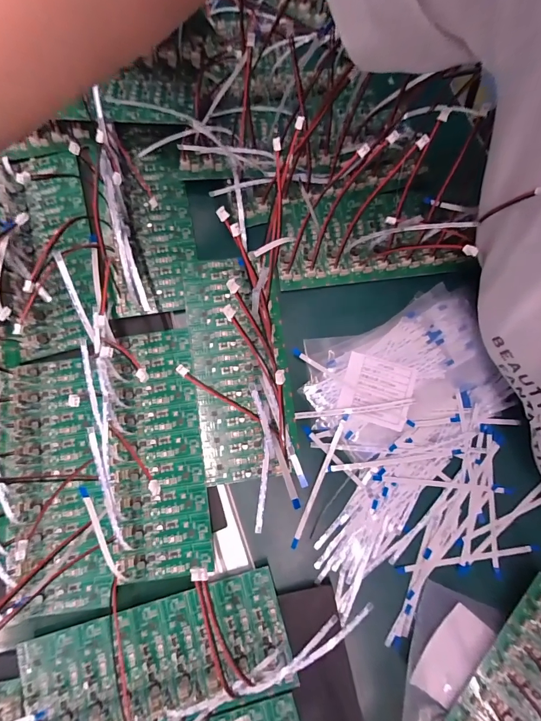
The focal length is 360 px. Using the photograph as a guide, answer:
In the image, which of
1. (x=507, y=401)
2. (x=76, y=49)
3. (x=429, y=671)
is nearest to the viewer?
(x=76, y=49)

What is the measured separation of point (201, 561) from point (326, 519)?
0.343 feet

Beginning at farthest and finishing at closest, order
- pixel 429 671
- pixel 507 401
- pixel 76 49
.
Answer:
pixel 507 401
pixel 429 671
pixel 76 49

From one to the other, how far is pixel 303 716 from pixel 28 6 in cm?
46.3

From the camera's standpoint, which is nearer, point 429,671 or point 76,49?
point 76,49

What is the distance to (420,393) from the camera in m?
0.31

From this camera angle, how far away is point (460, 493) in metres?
0.30

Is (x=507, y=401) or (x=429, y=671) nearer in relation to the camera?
(x=429, y=671)

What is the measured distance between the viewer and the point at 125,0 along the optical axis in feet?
0.62

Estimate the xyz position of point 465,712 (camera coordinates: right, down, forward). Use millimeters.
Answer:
(142, 255, 261)

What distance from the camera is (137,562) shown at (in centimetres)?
28.2

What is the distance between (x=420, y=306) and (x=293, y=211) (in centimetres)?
14.6

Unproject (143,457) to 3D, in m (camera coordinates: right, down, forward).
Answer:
(-0.104, 0.080, 0.295)

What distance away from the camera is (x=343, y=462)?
0.30 metres

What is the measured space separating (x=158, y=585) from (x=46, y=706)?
0.362 feet

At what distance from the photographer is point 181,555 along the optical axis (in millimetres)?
284

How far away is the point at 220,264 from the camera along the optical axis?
13.10 inches

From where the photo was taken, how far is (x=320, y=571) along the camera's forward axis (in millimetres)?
291

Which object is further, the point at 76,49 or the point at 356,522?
the point at 356,522

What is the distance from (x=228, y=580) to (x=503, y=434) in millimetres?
257

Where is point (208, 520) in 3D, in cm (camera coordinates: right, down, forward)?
(-4.9, 12.8, 29.0)

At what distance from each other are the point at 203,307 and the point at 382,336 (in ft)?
0.53

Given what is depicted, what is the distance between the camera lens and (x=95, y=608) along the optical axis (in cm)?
27.9
